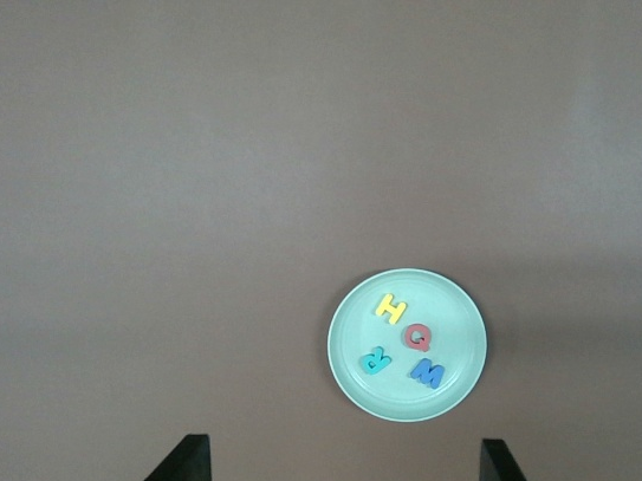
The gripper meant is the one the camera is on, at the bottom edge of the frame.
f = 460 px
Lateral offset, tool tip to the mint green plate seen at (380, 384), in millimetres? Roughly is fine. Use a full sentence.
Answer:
The off-center distance of the mint green plate seen at (380, 384) from the gripper centerline is 16 millimetres to the right.
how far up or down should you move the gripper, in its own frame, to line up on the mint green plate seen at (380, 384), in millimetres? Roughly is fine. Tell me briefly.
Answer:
It's 102 millimetres down in the gripper's frame.
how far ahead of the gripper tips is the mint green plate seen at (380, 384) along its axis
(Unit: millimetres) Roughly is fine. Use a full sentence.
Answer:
The along-axis distance from the fingertips to the mint green plate seen at (380, 384) works out to 432 millimetres.
